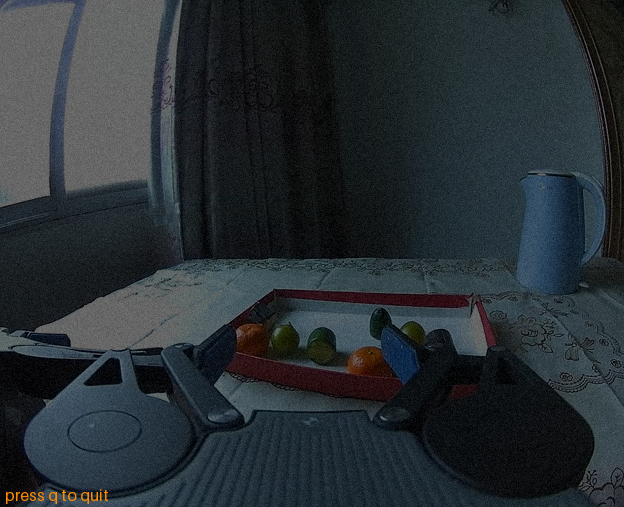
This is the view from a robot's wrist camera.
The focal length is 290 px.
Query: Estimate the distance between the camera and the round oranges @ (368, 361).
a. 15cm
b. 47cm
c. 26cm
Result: c.
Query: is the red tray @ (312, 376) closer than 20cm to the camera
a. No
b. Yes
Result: a.
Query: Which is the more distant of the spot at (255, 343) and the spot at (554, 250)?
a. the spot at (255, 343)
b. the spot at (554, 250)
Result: b.
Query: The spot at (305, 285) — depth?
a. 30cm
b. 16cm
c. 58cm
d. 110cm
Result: c.
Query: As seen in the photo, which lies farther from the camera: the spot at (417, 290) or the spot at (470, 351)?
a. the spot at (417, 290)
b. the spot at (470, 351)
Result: a.
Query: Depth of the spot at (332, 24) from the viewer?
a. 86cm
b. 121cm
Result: b.
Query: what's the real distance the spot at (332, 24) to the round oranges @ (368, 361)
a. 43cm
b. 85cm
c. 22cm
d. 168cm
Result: d.
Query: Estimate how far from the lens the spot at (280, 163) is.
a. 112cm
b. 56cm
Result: a.
